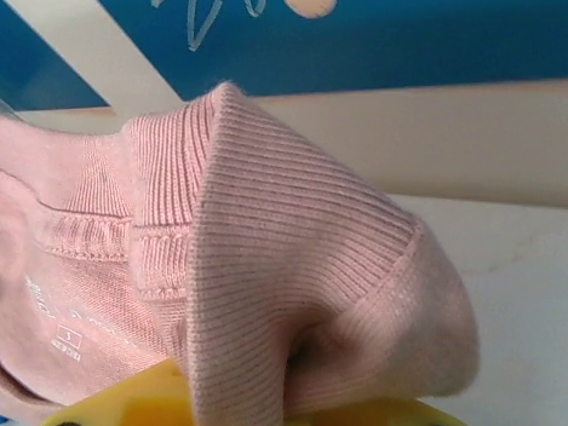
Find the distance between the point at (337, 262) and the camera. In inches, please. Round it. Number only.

3

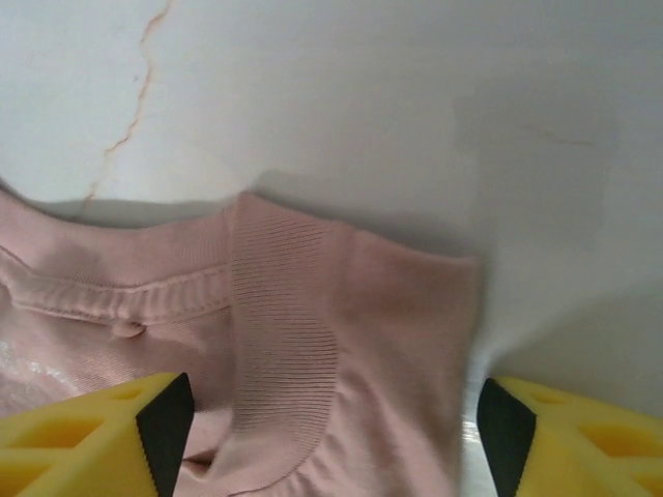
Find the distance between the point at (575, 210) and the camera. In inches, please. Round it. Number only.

3

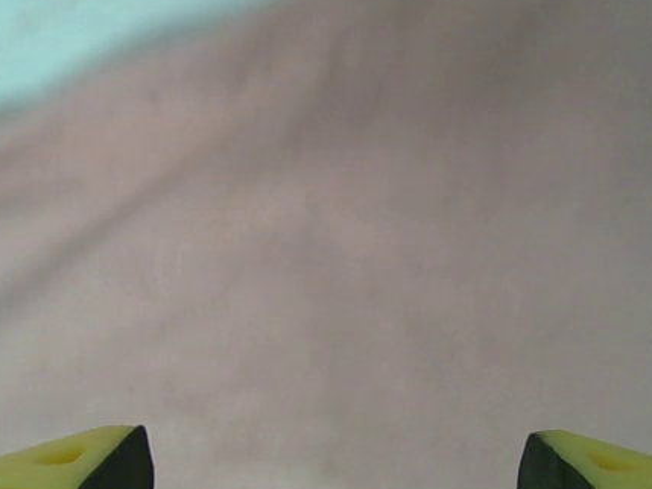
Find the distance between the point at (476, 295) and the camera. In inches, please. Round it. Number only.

7

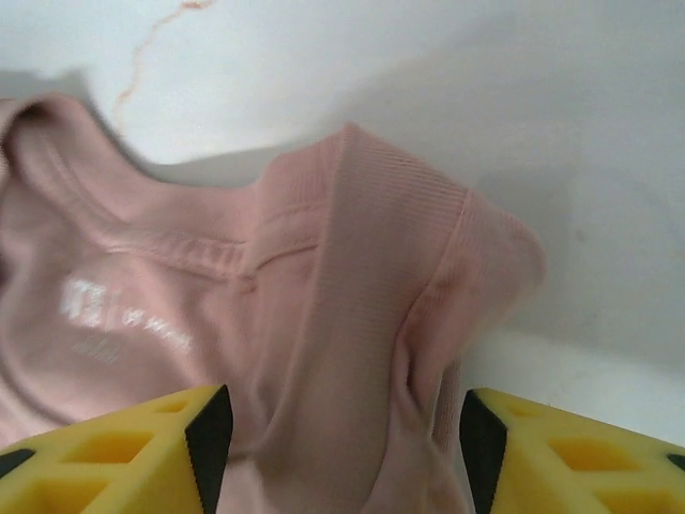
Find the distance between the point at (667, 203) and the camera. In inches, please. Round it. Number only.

4

